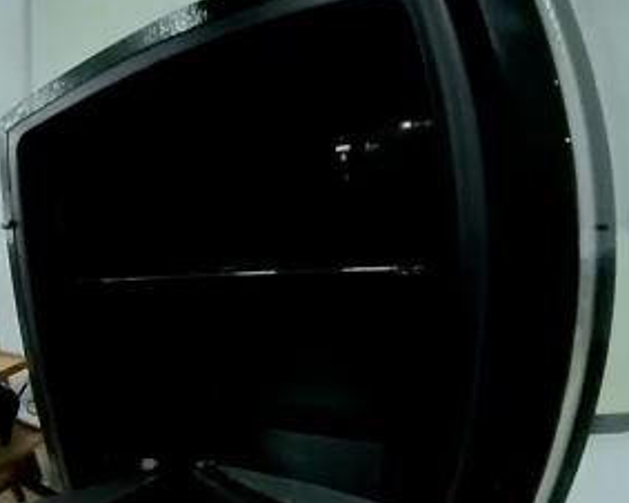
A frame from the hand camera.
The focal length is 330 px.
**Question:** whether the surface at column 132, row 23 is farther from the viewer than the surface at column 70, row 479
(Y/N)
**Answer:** Y

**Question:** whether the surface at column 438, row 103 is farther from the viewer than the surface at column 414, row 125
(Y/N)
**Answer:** N

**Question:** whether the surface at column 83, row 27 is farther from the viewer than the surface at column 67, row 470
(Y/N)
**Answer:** Y

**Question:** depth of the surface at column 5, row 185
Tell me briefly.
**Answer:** About 223 mm from the camera.

